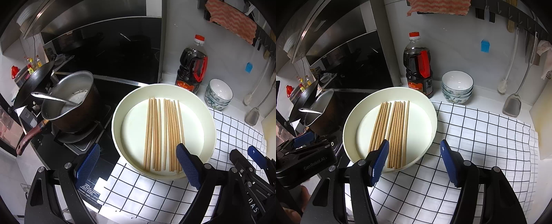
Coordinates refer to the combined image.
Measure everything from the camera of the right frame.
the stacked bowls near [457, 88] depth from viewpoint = 33.3 centimetres
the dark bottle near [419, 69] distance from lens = 34.0 centimetres
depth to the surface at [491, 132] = 30.1 centimetres
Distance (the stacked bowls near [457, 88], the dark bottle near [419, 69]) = 14.6 centimetres
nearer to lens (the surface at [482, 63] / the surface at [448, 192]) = the surface at [448, 192]
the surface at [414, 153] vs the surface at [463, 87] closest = the surface at [414, 153]
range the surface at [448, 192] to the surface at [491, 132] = 24.6 centimetres
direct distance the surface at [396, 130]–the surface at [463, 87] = 26.7 centimetres
